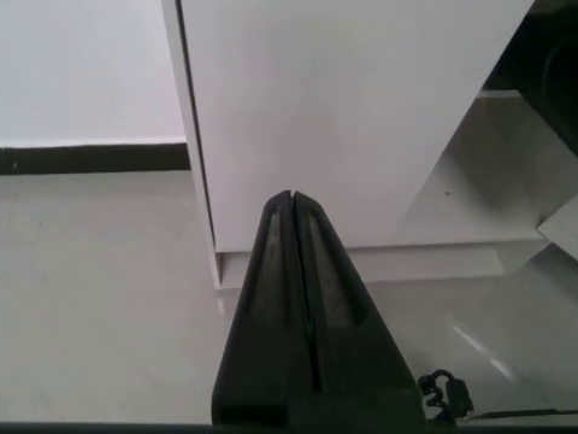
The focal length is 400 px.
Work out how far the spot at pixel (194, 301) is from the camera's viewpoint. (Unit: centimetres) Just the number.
58.5
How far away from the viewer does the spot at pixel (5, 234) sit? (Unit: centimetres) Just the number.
60.7
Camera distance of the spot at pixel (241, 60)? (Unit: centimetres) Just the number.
27.4
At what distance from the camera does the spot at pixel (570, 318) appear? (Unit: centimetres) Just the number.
63.9
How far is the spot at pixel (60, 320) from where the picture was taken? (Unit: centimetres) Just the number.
54.6
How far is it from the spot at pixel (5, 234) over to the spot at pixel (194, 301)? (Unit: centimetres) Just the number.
33.5
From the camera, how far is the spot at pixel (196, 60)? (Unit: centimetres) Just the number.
26.8
